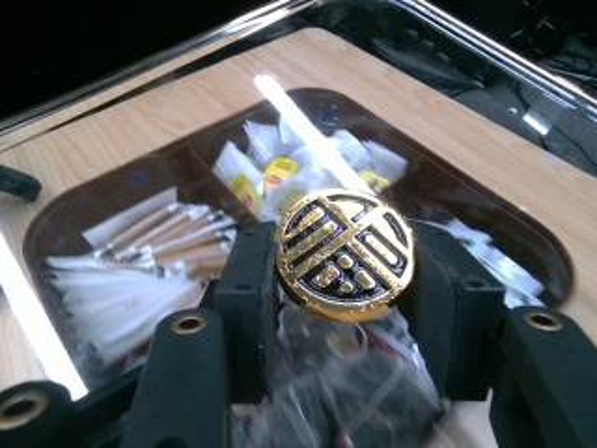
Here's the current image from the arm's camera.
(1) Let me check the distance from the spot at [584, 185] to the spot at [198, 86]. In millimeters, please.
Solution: 401 millimeters.
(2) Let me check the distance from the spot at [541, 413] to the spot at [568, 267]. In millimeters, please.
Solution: 203 millimeters.
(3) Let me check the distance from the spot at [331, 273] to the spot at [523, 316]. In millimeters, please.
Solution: 41 millimeters.
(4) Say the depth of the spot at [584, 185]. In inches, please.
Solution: 13.6 inches.
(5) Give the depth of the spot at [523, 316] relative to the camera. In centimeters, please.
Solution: 6.7 centimeters.
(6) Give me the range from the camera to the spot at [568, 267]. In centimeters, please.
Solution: 22.0 centimeters.
